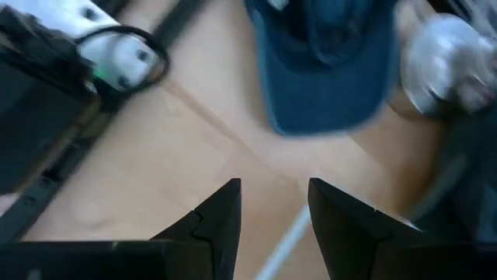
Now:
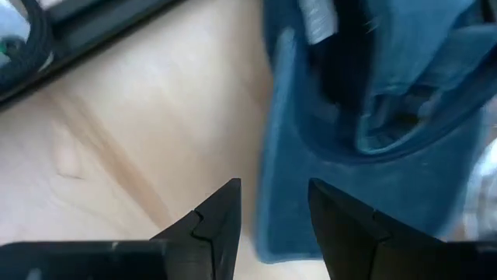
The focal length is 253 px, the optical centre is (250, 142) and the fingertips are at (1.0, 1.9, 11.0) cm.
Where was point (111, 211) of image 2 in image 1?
[194, 127]
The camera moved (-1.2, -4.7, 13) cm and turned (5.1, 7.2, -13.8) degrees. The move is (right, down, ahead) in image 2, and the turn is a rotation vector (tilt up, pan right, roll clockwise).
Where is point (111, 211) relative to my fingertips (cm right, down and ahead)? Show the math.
Match in image 1: (194, 127)
Lens distortion: small
Corrected for the turn = (194, 127) rotated by (-5.1, -7.2, 13.8) degrees = (163, 132)
Disparity in y = 132 - 211 = -79 px
Pixels from centre = 132 - 142 = -10 px
Depth = (focal length · move down - pixels from centre · move ahead) / disparity = (253 · (-4.7) - (-10) · 13) / (-79) = (-1189.1 - (-130)) / (-79) = -1059.1 / (-79) = 13.4 cm
Right of the camera = (x - centre x) · depth / focal length = (111 - 250) · 13.4 / 253 = -7.4 cm
Down from the camera = (y - centre y) · depth / focal length = (211 - 142) · 13.4 / 253 = 3.7 cm
From the fingertips = (right, down, depth) - fingertips = (-7.4, 3.7, 13.4) - (1.0, 1.9, 11.0) = (-8.4, 1.8, 2.4) cm
Would the fingertips close on that exact spot? no
